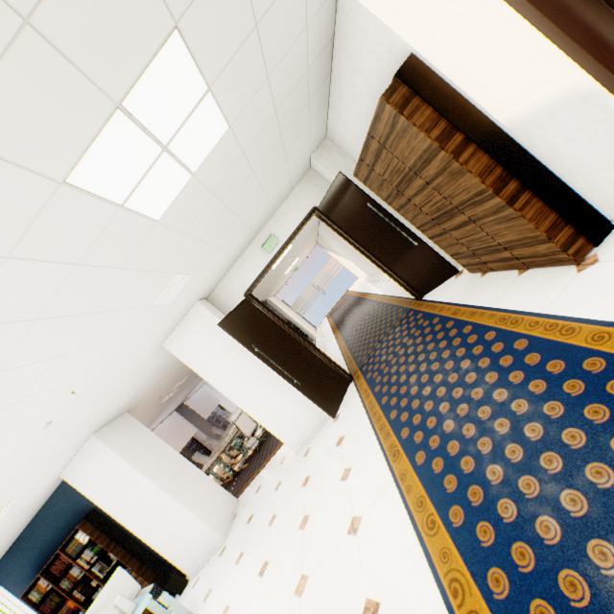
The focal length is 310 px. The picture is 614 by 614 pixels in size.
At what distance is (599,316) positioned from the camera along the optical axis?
2092 millimetres

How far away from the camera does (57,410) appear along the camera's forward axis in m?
3.49

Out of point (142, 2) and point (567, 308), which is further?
point (567, 308)

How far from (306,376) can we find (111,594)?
3859 millimetres

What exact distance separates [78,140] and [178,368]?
727 cm

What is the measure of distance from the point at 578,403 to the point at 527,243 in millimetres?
1628

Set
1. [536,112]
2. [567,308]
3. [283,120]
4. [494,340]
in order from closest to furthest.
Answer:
[536,112], [567,308], [494,340], [283,120]

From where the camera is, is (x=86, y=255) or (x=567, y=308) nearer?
(x=86, y=255)

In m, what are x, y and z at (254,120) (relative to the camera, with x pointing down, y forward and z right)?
(-1.70, 2.79, -0.48)

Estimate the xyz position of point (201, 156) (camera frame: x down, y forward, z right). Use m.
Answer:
(-1.22, 2.49, -0.85)

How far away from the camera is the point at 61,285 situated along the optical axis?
215 centimetres

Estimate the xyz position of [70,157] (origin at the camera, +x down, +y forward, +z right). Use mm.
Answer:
(-758, 1561, -1202)

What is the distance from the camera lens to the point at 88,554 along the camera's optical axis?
18.2ft

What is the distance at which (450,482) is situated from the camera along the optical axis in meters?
2.17

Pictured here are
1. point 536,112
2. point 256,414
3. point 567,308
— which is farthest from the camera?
point 256,414

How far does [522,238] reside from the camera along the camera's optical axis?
283 cm

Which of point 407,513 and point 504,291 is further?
point 504,291

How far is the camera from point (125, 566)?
5918 mm

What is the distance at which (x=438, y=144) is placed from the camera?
2564 millimetres

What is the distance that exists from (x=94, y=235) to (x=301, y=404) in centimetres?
406

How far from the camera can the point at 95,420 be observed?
499cm

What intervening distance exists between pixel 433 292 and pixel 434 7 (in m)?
3.84

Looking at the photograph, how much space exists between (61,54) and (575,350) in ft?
10.4
